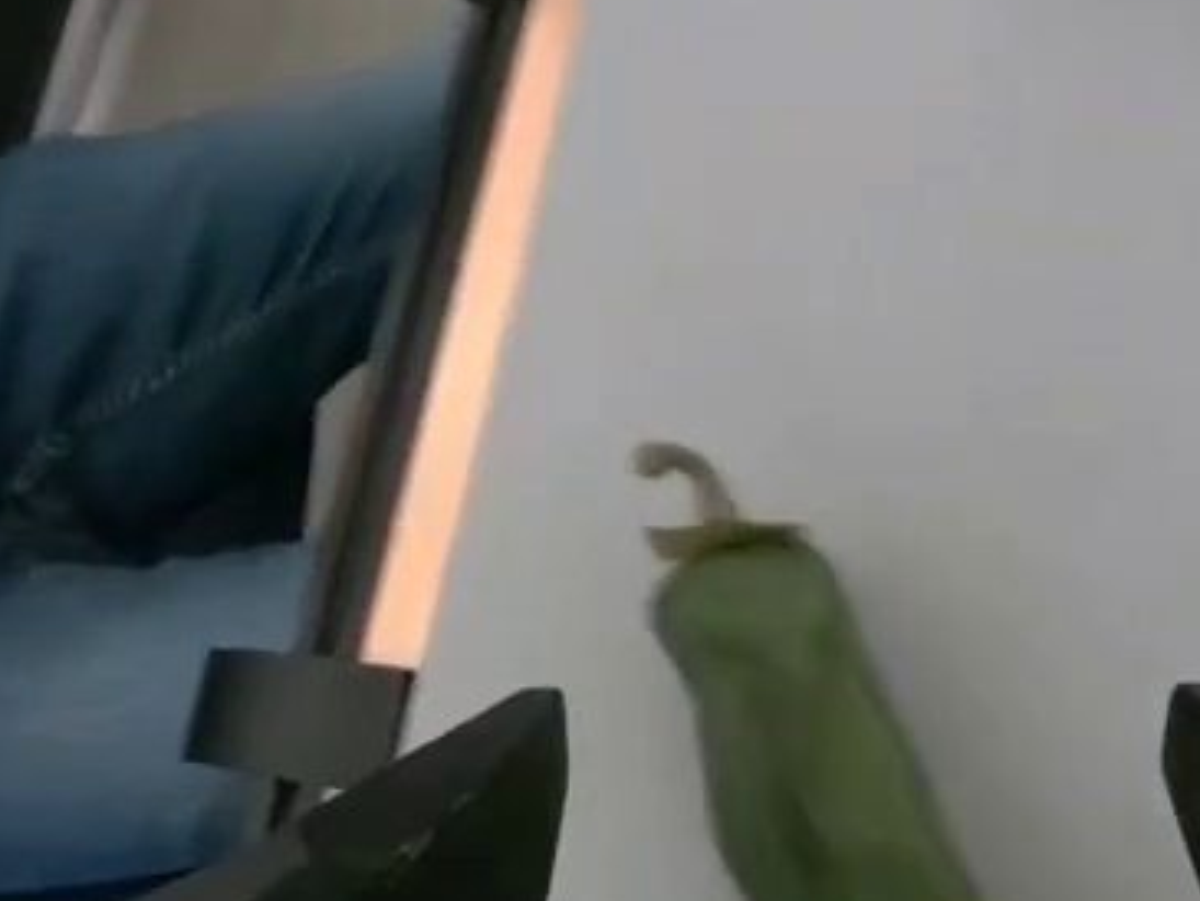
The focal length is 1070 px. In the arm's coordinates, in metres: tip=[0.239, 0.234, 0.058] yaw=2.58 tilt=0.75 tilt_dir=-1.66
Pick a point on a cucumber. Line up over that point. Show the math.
Cucumber: pixel (823, 807)
Spot straight below the gripper: (995, 774)
Offset right in the picture ≈ -0.020 m
Offset up in the picture ≈ -0.006 m
Picture right, in the arm's axes = (cos(yaw), sin(yaw)) = (cos(2.58), sin(2.58)) = (-0.846, 0.533)
Picture up, in the arm's axes = (-sin(yaw), cos(yaw)) = (-0.533, -0.846)
Move = offset right × picture right + offset up × picture up = -0.020 × (-0.846, 0.533) + (-0.006) × (-0.533, -0.846) = (0.020, -0.006) m
Goal = tip + move = (0.239, 0.234) + (0.020, -0.006) = (0.259, 0.228) m
Distance to move = √(0.020² + (-0.006)²) = 0.021 m
Already lined up (within 0.02 m)? 0.021 ≥ 0.02, so no
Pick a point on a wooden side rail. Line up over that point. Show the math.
Wooden side rail: pixel (478, 310)
Spot straight below the gripper: (995, 774)
Offset right in the picture ≈ -0.106 m
Offset up in the picture ≈ 0.103 m
Picture right, in the arm's axes = (cos(yaw), sin(yaw)) = (cos(2.58), sin(2.58)) = (-0.846, 0.533)
Picture up, in the arm's axes = (-sin(yaw), cos(yaw)) = (-0.533, -0.846)
Move = offset right × picture right + offset up × picture up = -0.106 × (-0.846, 0.533) + 0.103 × (-0.533, -0.846) = (0.035, -0.144) m
Goal = tip + move = (0.239, 0.234) + (0.035, -0.144) = (0.274, 0.090) m
Distance to move = √(0.035² + (-0.144)²) = 0.148 m
Already lined up (within 0.02 m)? 0.148 ≥ 0.02, so no
